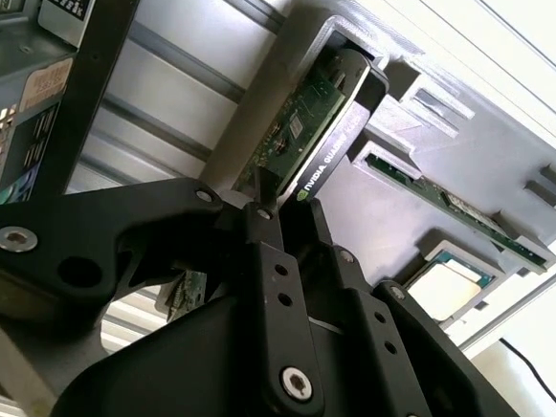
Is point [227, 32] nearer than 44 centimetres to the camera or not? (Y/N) Y
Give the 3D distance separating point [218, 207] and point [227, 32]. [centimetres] The segment joining point [218, 207] and point [227, 32] has a length of 10.9 centimetres.
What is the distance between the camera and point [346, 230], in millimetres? Looking through the camera, point [346, 230] is about 238 millimetres away.
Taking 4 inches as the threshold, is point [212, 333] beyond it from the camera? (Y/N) N
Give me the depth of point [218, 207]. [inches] The camera sees point [218, 207] at a depth of 4.4 inches.
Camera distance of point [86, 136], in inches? Looking through the camera, point [86, 136] is about 7.3 inches away.
